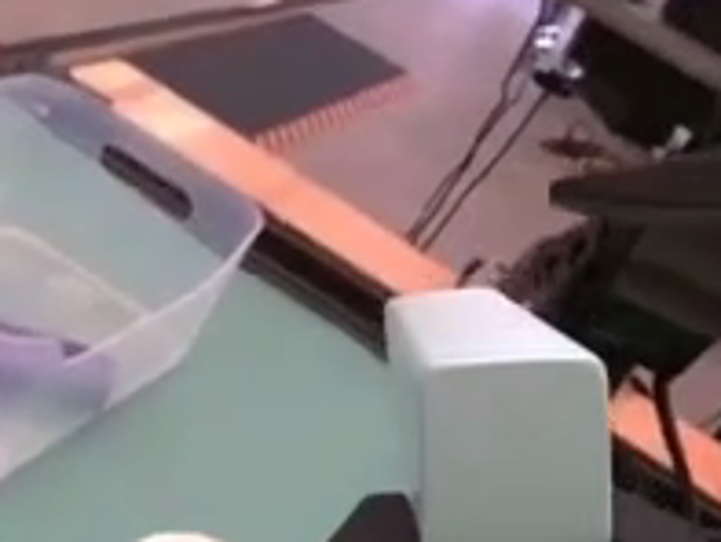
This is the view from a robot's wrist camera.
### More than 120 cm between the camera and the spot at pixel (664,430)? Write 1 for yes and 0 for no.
0

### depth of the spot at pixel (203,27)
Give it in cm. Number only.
351.1

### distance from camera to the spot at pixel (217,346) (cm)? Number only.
59.4

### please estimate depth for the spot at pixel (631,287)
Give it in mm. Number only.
558

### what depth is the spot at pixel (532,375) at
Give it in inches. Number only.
3.8

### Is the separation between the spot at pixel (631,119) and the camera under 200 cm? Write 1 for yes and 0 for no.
1

